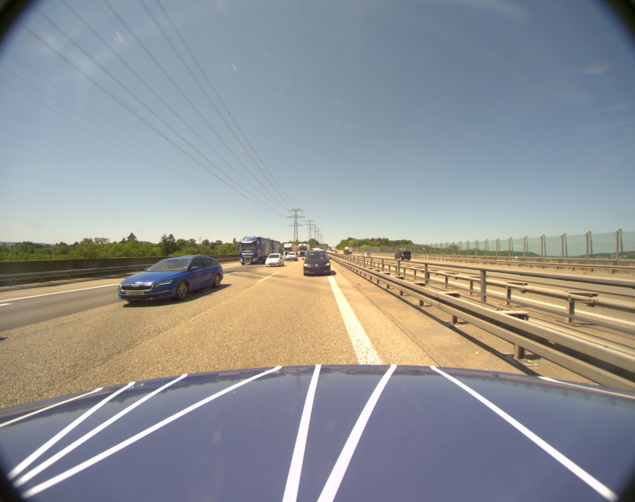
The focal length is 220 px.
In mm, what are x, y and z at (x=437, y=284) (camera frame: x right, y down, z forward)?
(5482, 1415, 10278)

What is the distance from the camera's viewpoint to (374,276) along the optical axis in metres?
8.30

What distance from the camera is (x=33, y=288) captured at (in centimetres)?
1186

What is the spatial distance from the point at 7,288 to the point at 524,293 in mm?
21960

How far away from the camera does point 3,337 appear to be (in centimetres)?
486

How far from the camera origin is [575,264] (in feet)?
68.0

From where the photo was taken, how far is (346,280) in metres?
12.2

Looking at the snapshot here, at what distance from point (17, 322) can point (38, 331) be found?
1546 millimetres

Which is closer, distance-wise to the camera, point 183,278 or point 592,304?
point 592,304

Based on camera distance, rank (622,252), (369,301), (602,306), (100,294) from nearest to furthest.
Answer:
(602,306) → (369,301) → (100,294) → (622,252)

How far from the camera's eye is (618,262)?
1769 cm

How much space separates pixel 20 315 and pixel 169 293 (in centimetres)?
430

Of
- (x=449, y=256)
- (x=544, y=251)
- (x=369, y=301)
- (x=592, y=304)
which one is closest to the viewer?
(x=592, y=304)

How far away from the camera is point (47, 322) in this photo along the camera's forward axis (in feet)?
19.2

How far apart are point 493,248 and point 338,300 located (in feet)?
110

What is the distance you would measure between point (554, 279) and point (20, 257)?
133 m

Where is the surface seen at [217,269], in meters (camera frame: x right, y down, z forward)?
(-4.72, 0.75, 10.40)

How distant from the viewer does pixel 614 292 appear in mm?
9697

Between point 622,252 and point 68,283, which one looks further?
point 622,252

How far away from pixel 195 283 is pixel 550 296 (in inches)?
401

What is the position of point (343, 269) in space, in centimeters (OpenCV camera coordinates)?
(204, 133, 1835)

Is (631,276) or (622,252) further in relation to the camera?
(622,252)

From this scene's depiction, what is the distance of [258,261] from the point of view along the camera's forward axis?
30399mm
